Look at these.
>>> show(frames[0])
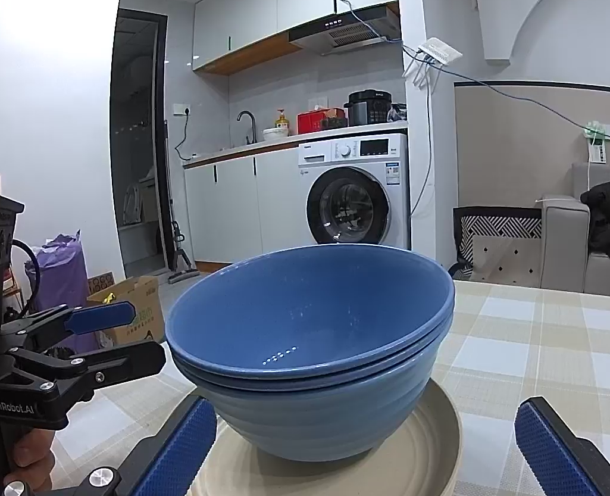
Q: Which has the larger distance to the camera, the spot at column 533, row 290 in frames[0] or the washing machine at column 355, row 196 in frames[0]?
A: washing machine at column 355, row 196 in frames[0]
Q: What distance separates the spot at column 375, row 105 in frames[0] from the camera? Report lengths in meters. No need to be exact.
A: 2.3
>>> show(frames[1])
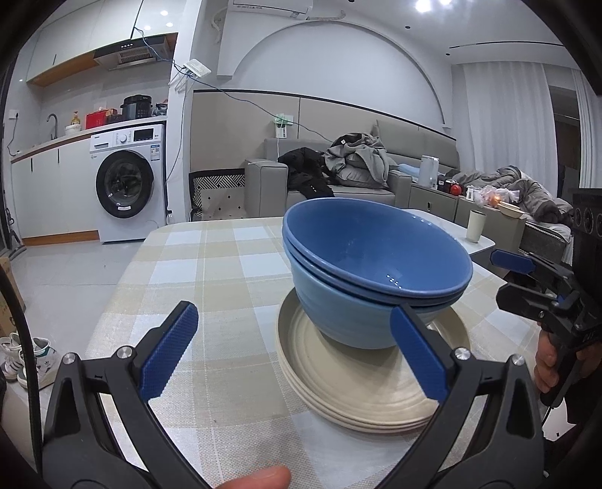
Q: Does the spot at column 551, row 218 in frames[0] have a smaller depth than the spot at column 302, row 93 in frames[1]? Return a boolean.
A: True
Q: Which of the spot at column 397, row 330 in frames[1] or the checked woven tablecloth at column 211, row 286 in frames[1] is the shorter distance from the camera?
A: spot at column 397, row 330 in frames[1]
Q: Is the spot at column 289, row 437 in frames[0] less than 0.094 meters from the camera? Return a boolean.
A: False
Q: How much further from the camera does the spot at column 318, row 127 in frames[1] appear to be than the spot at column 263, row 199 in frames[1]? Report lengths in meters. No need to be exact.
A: 0.5
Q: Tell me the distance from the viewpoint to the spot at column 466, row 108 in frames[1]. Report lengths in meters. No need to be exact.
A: 2.8
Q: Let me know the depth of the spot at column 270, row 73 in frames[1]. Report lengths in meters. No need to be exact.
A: 2.1
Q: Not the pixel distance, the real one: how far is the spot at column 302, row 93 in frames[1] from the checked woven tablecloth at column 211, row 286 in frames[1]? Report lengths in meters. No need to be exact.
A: 2.7
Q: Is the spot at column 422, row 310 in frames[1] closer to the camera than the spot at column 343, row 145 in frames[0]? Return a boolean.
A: True
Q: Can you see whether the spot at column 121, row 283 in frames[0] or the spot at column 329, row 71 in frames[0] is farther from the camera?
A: spot at column 329, row 71 in frames[0]
